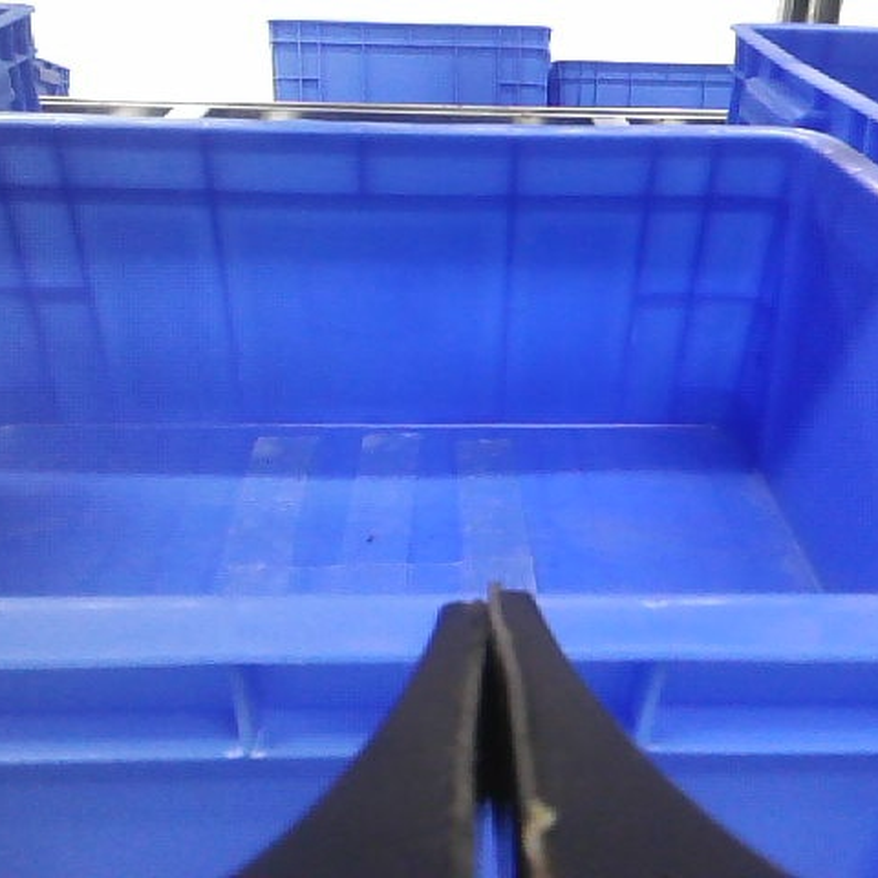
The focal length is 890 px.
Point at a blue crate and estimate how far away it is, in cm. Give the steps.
Pixel: (341, 63)
Opposite edges: (274, 60), (548, 67)
Apparent size = sqrt((548 - 274)**2 + (67 - 60)**2) = 274 px
Physical size ~ 31.1 cm
Depth = focal length * physical size / apparent size = 890 * 31.1 / 274 = 101.0 cm
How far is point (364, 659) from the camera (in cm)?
13.7
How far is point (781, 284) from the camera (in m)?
0.408
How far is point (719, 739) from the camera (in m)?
0.155
